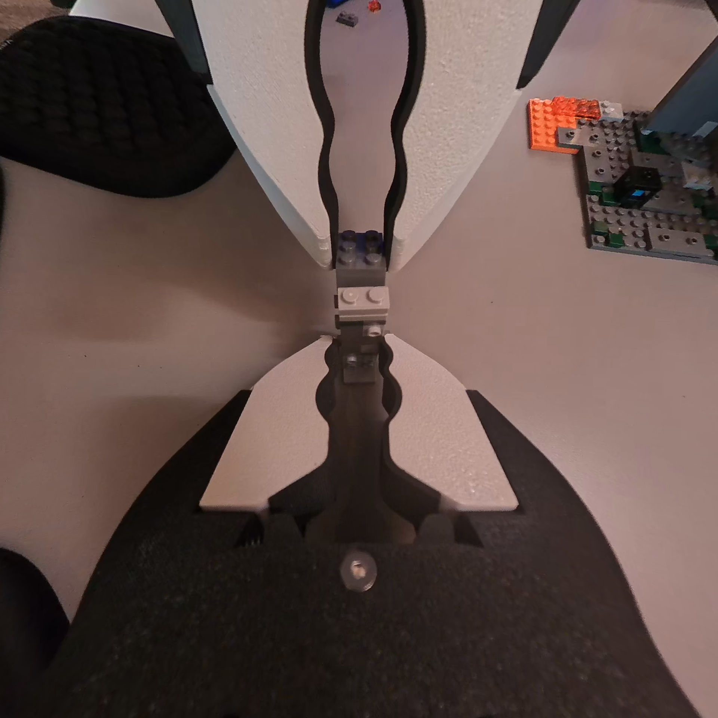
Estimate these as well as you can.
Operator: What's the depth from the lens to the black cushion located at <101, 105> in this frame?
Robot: roughly 188 mm
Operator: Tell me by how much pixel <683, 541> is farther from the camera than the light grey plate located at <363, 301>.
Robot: roughly 39 mm
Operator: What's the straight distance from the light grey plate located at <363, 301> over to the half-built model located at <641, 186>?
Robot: roughly 201 mm
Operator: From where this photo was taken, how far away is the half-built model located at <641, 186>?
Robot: roughly 176 mm
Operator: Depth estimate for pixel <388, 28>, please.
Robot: roughly 254 mm
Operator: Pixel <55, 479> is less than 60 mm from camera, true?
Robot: nope
